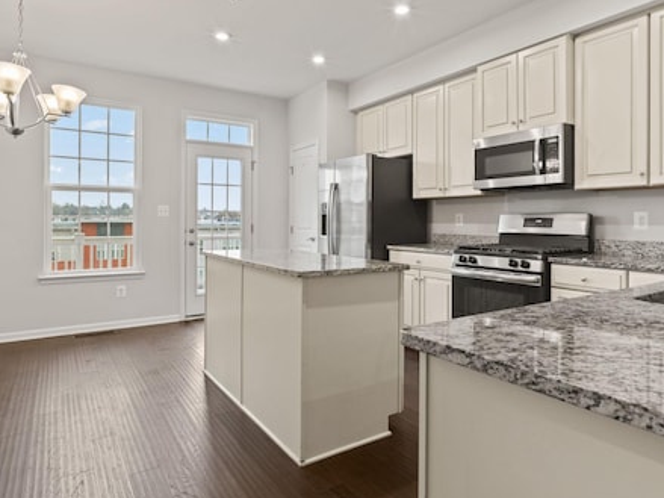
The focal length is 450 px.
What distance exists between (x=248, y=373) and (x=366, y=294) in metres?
0.89

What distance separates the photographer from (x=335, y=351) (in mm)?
2189

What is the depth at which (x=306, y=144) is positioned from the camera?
5.33m

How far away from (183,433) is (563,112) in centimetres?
307

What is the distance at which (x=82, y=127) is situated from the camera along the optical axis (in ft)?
14.8

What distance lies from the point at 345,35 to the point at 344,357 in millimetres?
2763

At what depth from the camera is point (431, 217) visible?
4535 millimetres

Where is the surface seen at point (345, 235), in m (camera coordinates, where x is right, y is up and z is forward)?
(0.14, 0.14, 4.44)

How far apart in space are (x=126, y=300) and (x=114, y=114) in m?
1.97

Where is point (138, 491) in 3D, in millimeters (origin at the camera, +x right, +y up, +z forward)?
(-807, -1005, 1943)

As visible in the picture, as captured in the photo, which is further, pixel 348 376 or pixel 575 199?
pixel 575 199

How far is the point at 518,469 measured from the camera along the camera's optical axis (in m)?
0.72

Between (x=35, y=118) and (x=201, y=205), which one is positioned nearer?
(x=35, y=118)

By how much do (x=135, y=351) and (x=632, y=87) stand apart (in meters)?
4.19

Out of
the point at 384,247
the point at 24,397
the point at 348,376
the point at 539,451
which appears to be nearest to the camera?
the point at 539,451

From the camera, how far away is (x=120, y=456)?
221 centimetres

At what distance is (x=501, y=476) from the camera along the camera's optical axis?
2.45 ft

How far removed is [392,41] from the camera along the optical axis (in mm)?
3795

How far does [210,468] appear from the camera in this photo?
211 centimetres

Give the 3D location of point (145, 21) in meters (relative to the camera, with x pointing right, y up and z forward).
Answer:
(-1.47, 1.80, 3.45)

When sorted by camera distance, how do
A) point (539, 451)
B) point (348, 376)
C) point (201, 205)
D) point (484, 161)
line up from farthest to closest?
point (201, 205), point (484, 161), point (348, 376), point (539, 451)

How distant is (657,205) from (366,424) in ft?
7.57

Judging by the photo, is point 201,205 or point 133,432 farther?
point 201,205
